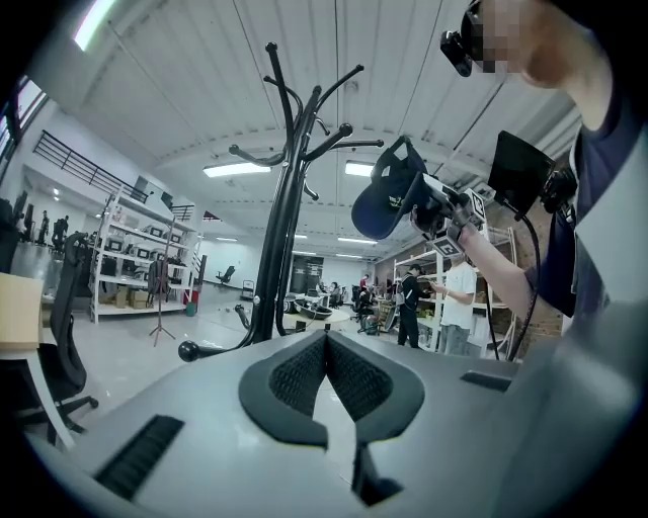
- The cap at pixel <390, 197> to the point at <239, 264>, how far in metres? A rough figure will do.
- 5.2 meters
- How far do you reckon the point at <194, 183> is from the point at <326, 178> in metres? A rough figure will do.
- 2.8 meters
- how about the point at <318, 399>, is it farther than 2 meters from the camera
True or false?
- false
- Is the cap at pixel <390, 197> nearer to the camera than the point at <336, 277>, or the other way round?
- the cap at pixel <390, 197>
